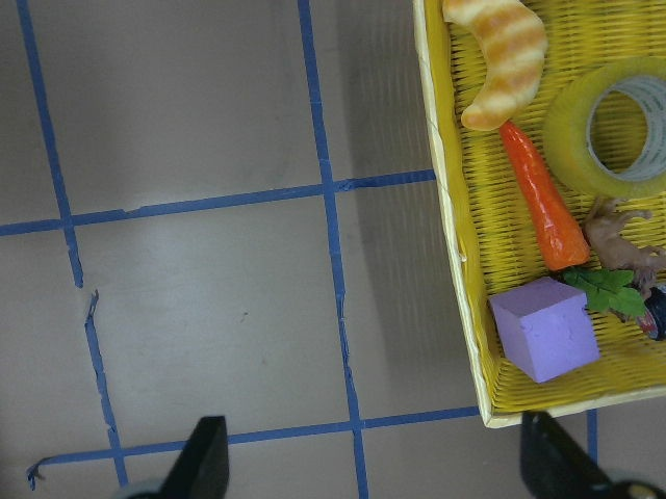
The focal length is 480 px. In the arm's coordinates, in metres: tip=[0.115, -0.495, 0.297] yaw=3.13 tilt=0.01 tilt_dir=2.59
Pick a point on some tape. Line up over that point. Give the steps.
Tape: at (639, 77)
Going straight down, the gripper lands at: (347, 278)
Gap right in the picture ≈ 0.228 m
Gap up in the picture ≈ 0.162 m
Picture right, in the arm's axes = (cos(yaw), sin(yaw)) = (cos(3.13), sin(3.13)) = (-1.000, 0.012)
Picture up, in the arm's axes = (-sin(yaw), cos(yaw)) = (-0.012, -1.000)
Move = gap right × picture right + gap up × picture up = 0.228 × (-1.000, 0.012) + 0.162 × (-0.012, -1.000) = (-0.230, -0.159) m
Target = tip + move = (0.115, -0.495) + (-0.230, -0.159) = (-0.115, -0.654) m
Distance to move = √((-0.230)² + (-0.159)²) = 0.280 m
Lined up before the move (within 0.02 m)? 0.280 ≥ 0.02, so no
